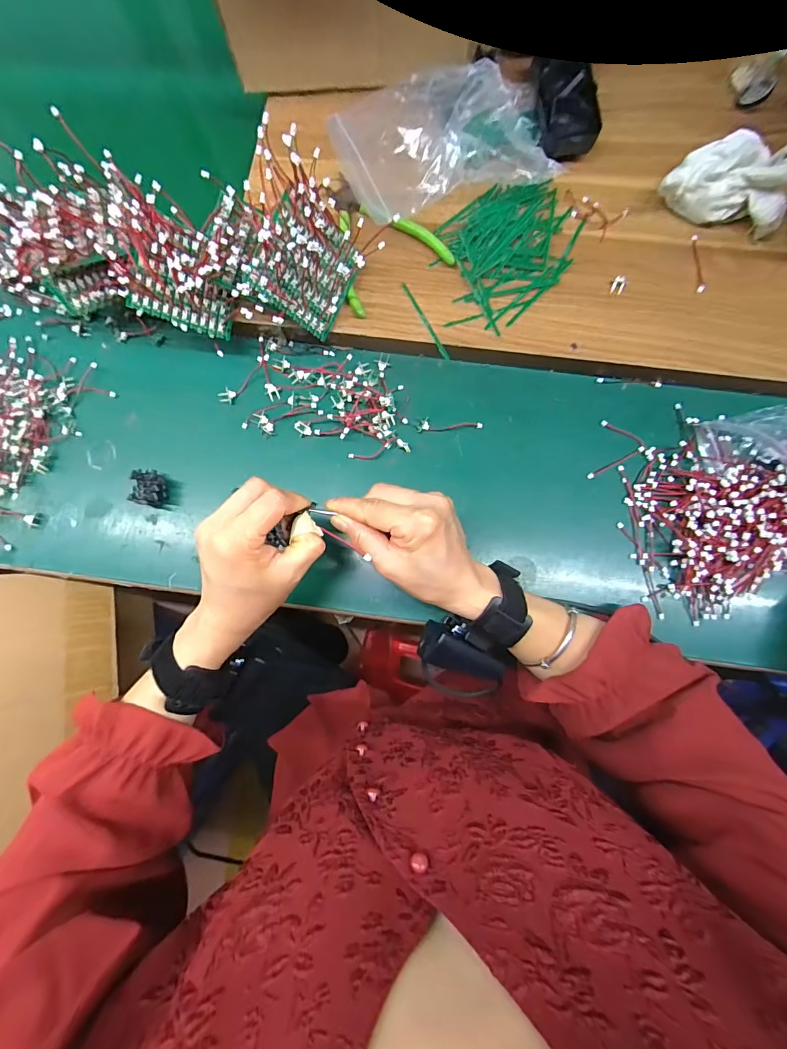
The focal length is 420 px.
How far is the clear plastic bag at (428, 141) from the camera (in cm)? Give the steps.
Endpoints: (337, 160), (529, 107)
Real span ~ 18.5 cm
Span in pixels = sqrt((529 - 337)**2 + (160 - 107)**2) = 199 px
Depth = focal length * real span / span in pixels = 420 * 18.5 / 199 = 39.0 cm
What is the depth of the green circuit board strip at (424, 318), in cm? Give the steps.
Endpoints: (402, 283), (447, 360)
Real span ~ 8.2 cm
Span in pixels = sqrt((447 - 402)**2 + (360 - 283)**2) = 89 px
Depth = focal length * real span / span in pixels = 420 * 8.2 / 89 = 38.7 cm
